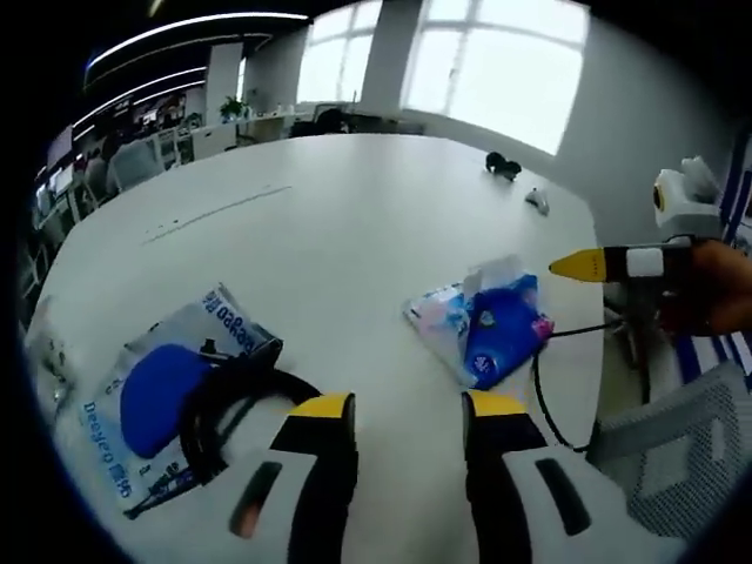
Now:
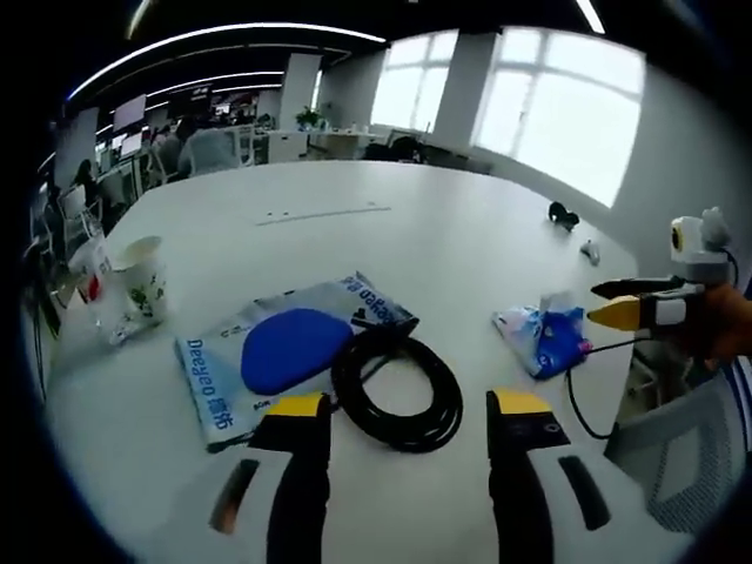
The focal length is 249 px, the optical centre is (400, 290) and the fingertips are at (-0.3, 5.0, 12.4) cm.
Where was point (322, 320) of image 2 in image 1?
[183, 356]
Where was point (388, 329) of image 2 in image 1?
[241, 364]
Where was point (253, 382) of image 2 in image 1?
[133, 445]
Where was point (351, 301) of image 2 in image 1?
[211, 325]
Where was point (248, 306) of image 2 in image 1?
[121, 352]
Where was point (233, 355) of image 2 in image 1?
[117, 414]
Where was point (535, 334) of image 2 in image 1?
[460, 332]
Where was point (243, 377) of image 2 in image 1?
[125, 440]
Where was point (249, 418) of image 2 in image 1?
[141, 485]
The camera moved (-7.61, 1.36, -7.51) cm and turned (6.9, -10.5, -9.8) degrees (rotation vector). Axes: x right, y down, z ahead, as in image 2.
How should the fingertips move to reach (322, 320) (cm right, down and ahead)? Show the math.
In image 1: (183, 356)
Lens distortion: too large to triangulate
Estimated depth ≈ 23.0 cm
Right of the camera ≈ -7.5 cm
Down from the camera ≈ 2.9 cm
From the fingertips = (right, down, depth) - fingertips = (-7.5, 2.9, 23.0) - (-0.3, 5.0, 12.4) = (-7.2, -2.1, 10.6) cm
If I closed now, would that point be between the fingertips? no
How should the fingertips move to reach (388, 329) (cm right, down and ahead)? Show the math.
In image 1: (241, 364)
Lens distortion: too large to triangulate
Estimated depth ≈ 22.1 cm
Right of the camera = (x - centre x) · depth / focal length = (388 - 400) · 22.1 / 249 = -1.1 cm
Down from the camera = (y - centre y) · depth / focal length = (329 - 290) · 22.1 / 249 = 3.5 cm
From the fingertips = (right, down, depth) - fingertips = (-1.1, 3.5, 22.1) - (-0.3, 5.0, 12.4) = (-0.8, -1.5, 9.7) cm
If I closed now, would that point be between the fingertips? no
